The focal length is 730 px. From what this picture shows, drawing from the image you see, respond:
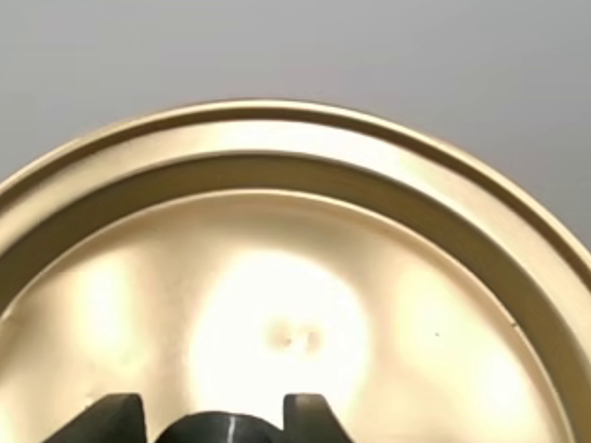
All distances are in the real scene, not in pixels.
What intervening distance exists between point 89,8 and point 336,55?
7.43 inches

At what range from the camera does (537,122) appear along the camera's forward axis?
1.784ft

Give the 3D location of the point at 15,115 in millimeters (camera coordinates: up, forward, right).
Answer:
(85, 585, -224)

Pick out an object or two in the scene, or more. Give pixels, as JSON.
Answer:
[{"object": "gold lid", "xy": [430, 336]}]

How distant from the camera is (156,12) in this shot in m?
0.545

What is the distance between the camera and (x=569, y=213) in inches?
22.21

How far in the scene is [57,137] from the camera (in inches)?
23.11

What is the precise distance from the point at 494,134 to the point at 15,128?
0.377 metres

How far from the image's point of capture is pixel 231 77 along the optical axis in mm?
557

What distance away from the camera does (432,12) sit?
0.526 m

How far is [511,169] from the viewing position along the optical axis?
558 mm

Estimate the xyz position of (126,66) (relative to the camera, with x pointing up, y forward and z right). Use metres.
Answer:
(0.118, 0.562, -0.129)

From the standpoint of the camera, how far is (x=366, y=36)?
536 millimetres
